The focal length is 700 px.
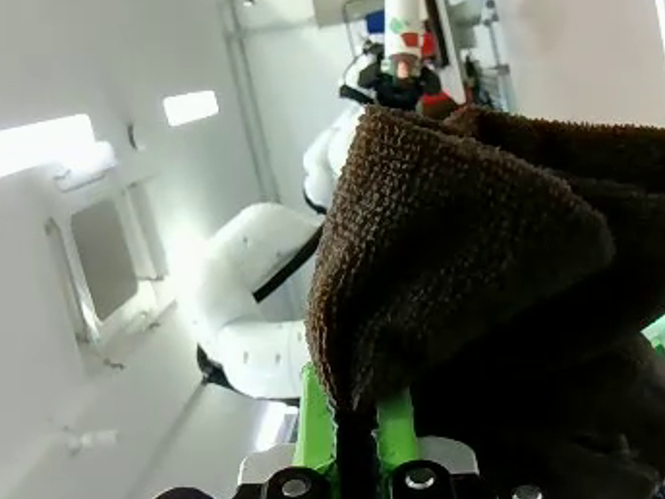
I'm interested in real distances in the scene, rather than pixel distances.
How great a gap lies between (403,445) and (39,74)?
10.942 feet

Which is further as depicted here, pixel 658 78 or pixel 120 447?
pixel 120 447

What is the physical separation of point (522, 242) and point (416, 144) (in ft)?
0.08

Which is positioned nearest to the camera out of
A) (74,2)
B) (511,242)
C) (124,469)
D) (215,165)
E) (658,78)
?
(511,242)

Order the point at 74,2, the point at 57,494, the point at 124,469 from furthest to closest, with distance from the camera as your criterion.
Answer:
the point at 74,2 → the point at 124,469 → the point at 57,494

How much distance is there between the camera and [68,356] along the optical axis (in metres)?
2.87

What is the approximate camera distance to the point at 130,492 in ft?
9.96

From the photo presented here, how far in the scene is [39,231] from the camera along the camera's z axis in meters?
2.85

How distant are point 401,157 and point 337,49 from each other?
6.41 metres

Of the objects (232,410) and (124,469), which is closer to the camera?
(124,469)

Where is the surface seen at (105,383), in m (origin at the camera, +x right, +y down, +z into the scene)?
(-1.035, 0.627, 3.087)

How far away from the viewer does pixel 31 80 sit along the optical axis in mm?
2960

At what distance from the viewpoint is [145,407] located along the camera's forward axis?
3.39 meters

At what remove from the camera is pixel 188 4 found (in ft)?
16.83

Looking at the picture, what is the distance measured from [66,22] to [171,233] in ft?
4.56

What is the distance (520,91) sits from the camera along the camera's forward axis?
3.346 ft

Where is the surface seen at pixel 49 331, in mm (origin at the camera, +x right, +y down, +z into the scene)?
(-1178, 357, 2778)

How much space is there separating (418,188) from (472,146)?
0.01m

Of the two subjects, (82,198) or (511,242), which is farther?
(82,198)

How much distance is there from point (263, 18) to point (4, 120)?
147.75 inches

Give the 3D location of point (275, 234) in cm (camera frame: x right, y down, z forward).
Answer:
(-9.8, -2.4, 120.6)

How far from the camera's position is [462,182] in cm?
11.6

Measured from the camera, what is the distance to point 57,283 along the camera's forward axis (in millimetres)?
2888
